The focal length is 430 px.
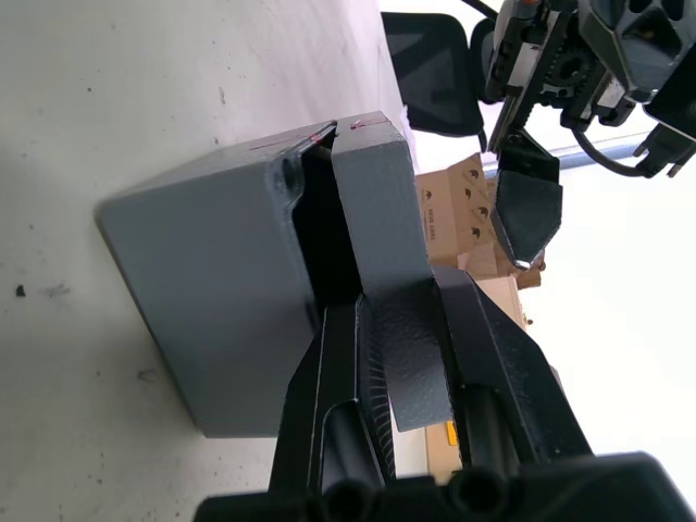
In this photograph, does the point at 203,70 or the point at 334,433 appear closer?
the point at 334,433

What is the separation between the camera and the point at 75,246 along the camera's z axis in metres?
0.08

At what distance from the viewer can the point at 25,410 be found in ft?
0.23

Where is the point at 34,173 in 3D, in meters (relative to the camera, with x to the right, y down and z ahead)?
(-0.056, -0.015, 0.074)

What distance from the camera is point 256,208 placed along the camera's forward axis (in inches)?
3.42

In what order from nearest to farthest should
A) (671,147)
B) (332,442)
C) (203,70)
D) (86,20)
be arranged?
(332,442) → (86,20) → (203,70) → (671,147)

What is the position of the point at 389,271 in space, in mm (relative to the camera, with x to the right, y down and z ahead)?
(9, 3, 90)

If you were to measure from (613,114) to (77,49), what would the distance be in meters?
0.20

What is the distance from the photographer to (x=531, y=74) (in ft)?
0.59

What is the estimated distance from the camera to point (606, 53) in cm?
14.5

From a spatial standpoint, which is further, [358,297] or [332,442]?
[358,297]

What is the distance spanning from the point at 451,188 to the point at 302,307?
2.180 ft

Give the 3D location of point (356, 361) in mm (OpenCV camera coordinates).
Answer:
(1, 17, 70)

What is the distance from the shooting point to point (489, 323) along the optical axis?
0.07 meters

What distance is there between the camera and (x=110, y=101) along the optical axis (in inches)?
3.67

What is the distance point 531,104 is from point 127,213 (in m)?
0.18

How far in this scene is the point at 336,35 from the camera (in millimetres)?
332

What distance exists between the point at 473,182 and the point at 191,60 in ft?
2.10

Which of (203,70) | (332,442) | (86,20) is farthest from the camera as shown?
(203,70)

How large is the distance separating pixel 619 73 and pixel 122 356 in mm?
174

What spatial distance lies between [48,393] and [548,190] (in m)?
0.20

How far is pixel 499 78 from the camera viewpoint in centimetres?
18.9
